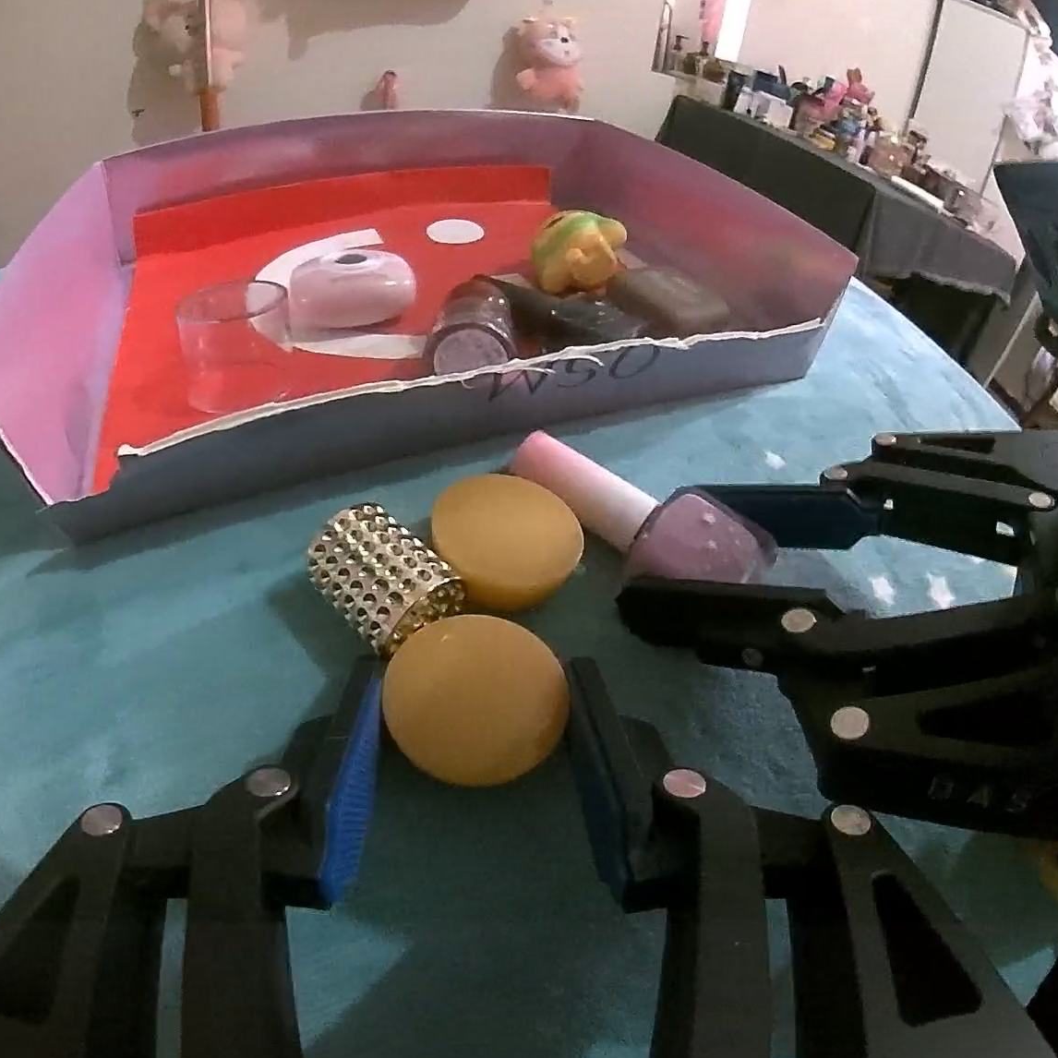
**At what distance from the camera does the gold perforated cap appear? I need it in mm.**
Depth: 120 mm.

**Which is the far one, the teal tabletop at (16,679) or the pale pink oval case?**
The pale pink oval case sits farther back.

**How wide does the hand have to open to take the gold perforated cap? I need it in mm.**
It measures about 33 mm.

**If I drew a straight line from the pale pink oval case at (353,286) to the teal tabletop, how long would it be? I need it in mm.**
Around 175 mm, point to point.

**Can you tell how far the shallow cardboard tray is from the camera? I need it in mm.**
About 140 mm.

